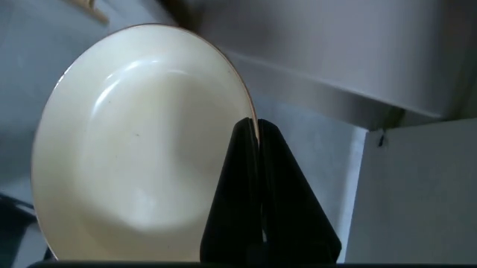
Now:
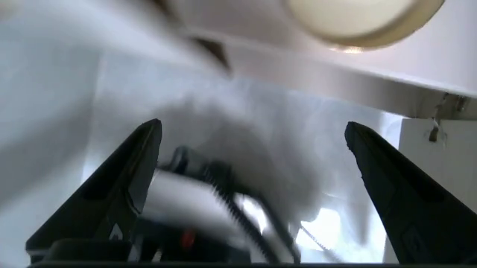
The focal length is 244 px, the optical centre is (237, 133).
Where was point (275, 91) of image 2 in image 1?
[269, 104]
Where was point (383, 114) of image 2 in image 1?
[357, 131]
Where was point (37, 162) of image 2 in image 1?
hidden
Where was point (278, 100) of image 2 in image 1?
[270, 111]
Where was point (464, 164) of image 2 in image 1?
[393, 158]
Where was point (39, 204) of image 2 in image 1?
hidden
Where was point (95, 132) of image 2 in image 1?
hidden
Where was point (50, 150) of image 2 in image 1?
hidden
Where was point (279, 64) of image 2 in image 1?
[272, 80]
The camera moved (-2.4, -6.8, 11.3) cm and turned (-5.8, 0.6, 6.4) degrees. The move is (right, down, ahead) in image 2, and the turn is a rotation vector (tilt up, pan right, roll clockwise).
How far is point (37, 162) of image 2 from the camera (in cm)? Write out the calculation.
In image 1: hidden, so can't triangulate
Depth by eye ≈ 62.1 cm
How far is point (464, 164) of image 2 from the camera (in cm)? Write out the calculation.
In image 1: (393, 158)
Lens distortion: small
Without the rotation = (393, 158) rotated by (5.8, -0.6, -6.4) degrees = (390, 116)
Disparity in x = 390 - 464 = -74 px
Pixels from centre = 390 - 237 = 153 px
Depth = (focal length · move right - pixels from centre · move ahead) / disparity = (244 · (-2.4) - 153 · 11.3) / (-74) = (-585.6 - 1728.9) / (-74) = -2314.5 / (-74) = 31.3 cm
